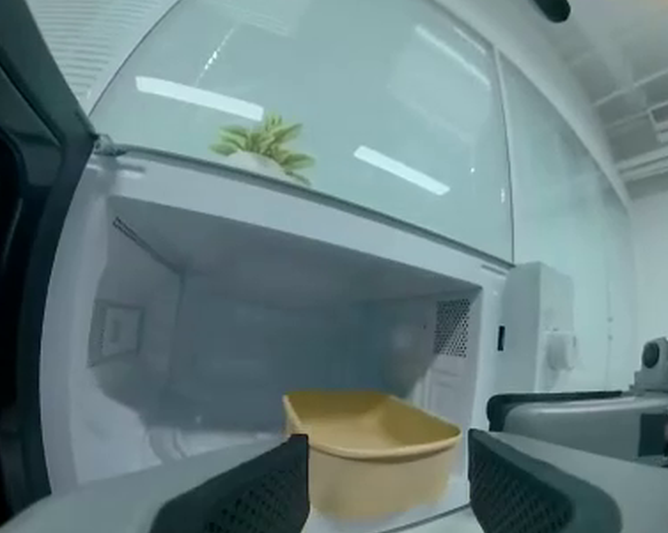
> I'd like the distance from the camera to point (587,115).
144.0 centimetres
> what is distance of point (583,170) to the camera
116.2 centimetres
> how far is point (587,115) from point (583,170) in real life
85.9 centimetres
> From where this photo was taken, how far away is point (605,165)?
140.8 centimetres
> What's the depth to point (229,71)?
49.2 centimetres
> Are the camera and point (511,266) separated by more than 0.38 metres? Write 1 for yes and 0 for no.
0
